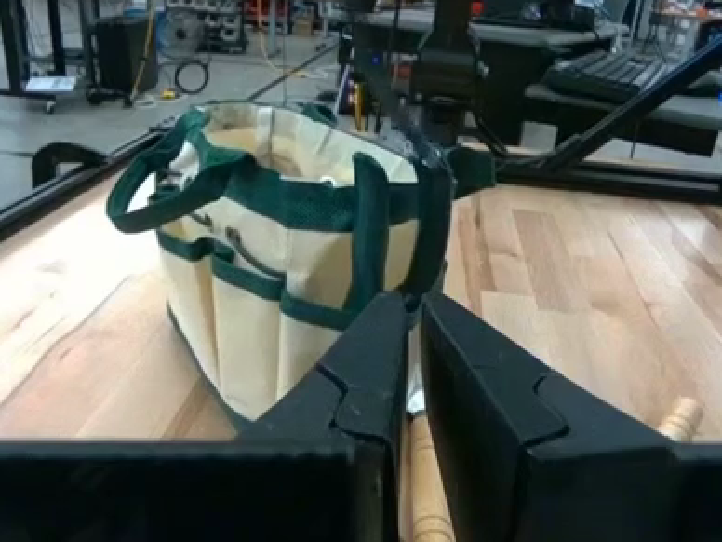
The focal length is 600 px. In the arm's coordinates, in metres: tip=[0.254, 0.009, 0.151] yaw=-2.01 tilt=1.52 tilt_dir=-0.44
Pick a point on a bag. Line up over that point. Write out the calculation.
Bag: pixel (293, 215)
Where the gripper would land: below the picture
Offset right in the picture ≈ -0.034 m
Offset up in the picture ≈ 0.111 m
Picture right, in the arm's axes = (cos(yaw), sin(yaw)) = (cos(-2.01), sin(-2.01)) = (-0.425, -0.905)
Picture up, in the arm's axes = (-sin(yaw), cos(yaw)) = (0.905, -0.425)
Move = offset right * picture right + offset up * picture up = -0.034 * (-0.425, -0.905) + 0.111 * (0.905, -0.425) = (0.115, -0.016) m
Goal = tip + move = (0.254, 0.009) + (0.115, -0.016) = (0.369, -0.007) m
Length of the move = sqrt(0.115^2 + (-0.016)^2) = 0.116 m
Lined up before the move (within 0.02 m)? 0.116 >= 0.02, so no
